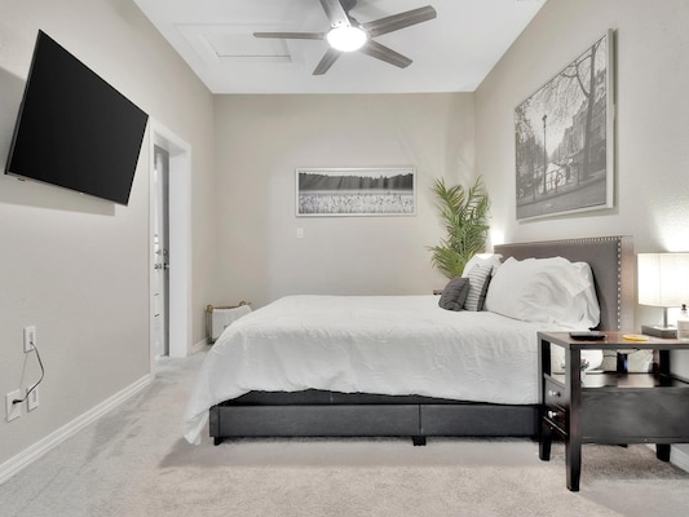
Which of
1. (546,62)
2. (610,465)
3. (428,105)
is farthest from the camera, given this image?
(428,105)

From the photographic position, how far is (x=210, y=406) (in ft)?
7.07

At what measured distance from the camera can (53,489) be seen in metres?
1.82

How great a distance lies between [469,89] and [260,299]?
341 centimetres

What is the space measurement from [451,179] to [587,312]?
2.75 meters

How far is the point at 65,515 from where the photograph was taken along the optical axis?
5.38 ft

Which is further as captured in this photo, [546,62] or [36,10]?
[546,62]

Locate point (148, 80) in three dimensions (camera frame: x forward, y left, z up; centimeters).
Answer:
(327, 154, 140)

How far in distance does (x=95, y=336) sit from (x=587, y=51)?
139 inches

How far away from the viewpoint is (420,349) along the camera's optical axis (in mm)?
2151

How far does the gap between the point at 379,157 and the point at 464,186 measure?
105 centimetres

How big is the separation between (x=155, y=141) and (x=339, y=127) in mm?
2018

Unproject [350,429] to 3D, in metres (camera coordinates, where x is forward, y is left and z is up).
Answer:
(2.18, -0.03, -0.89)

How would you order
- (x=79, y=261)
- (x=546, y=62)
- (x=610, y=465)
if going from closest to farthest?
(x=610, y=465) → (x=79, y=261) → (x=546, y=62)

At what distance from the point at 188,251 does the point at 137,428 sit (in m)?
2.01

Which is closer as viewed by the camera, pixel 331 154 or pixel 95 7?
pixel 95 7

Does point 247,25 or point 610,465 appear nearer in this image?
point 610,465

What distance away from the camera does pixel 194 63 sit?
4.05m

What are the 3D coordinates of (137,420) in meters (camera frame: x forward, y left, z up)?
(2.56, 1.25, -0.98)

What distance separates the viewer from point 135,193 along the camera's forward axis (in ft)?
10.1

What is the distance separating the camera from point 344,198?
4834mm

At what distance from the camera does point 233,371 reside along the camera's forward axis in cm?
216

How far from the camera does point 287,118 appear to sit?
4.84 metres
